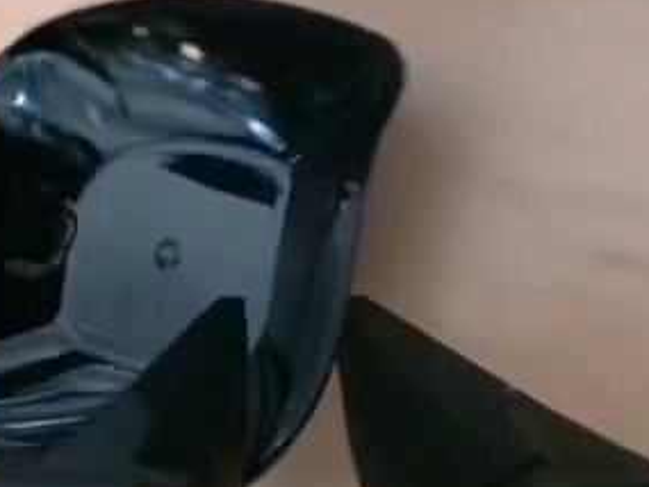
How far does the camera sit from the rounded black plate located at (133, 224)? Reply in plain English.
Maybe 13.3 centimeters.
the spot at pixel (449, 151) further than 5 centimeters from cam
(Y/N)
Y
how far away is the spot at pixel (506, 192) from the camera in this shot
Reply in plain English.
Depth: 12.0 centimeters.
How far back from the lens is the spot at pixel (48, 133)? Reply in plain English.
Close to 13.4 centimeters.
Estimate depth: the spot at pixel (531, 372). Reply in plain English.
Maybe 11.6 centimeters.
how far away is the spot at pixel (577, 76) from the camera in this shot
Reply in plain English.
Approximately 11.9 centimeters.
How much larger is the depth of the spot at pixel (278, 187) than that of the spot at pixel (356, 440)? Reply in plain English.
Roughly 2.5 centimeters.
